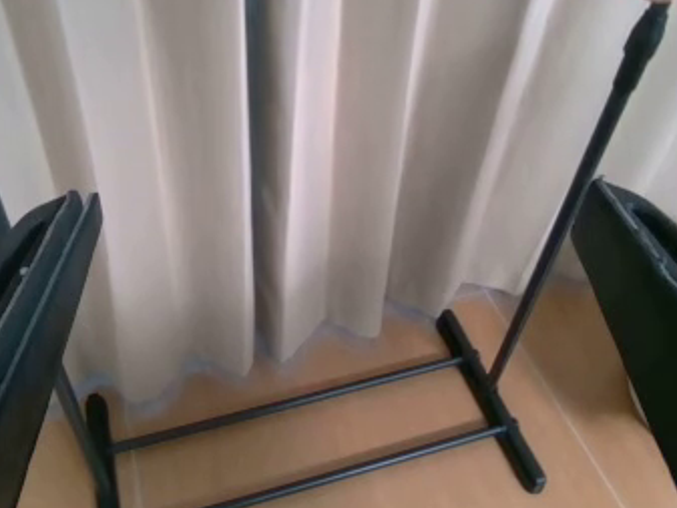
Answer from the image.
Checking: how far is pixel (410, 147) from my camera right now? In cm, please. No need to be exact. 116cm
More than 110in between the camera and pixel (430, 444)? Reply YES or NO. NO
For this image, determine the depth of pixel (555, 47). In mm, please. 1080mm
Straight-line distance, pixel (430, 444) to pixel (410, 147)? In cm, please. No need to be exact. 57cm
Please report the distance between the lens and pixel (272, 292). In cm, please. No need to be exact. 119cm
